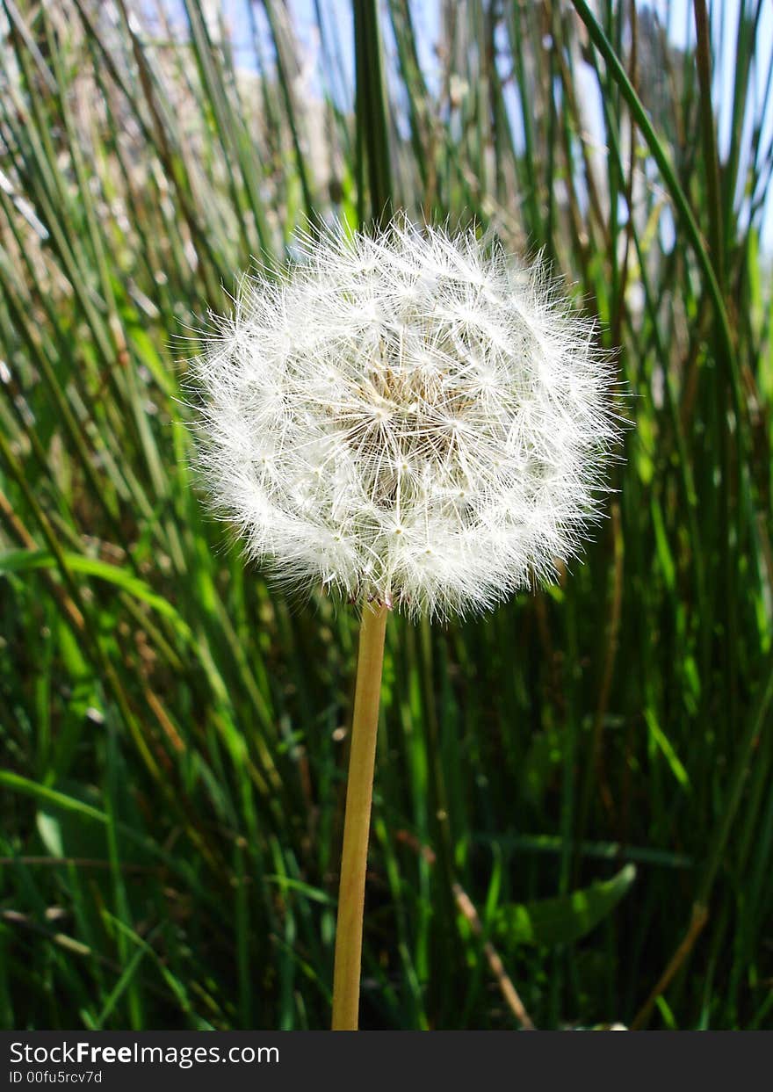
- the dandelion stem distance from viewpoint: 15.1 cm
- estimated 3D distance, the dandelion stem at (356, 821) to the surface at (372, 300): 6.1 cm
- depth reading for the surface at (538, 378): 17.0 cm
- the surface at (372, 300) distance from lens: 16.7 cm
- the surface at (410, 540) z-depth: 15.7 cm
